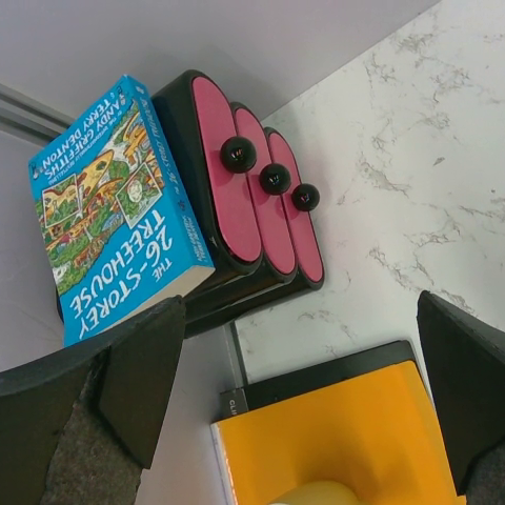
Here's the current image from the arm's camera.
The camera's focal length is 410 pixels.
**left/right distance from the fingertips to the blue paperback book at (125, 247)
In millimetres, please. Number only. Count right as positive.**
-129

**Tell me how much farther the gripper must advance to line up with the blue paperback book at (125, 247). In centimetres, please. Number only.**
11.6

